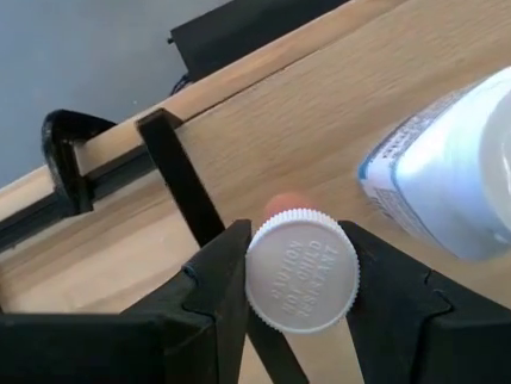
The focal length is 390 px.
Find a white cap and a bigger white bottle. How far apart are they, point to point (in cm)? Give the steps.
White cap: at (303, 268), depth ≈ 8.9 cm
Bigger white bottle: at (506, 171), depth ≈ 7.6 cm
Difference in the image plane ≈ 4.5 cm
Depth difference = 8.9 − 7.6 = 1.3 cm
Straight-line distance = √(difference in the image plane² + depth difference²) = √(4.5² + 1.3²) = 4.7 cm
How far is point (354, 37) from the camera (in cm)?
15.9
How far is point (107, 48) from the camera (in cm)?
117.7
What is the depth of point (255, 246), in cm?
8.9
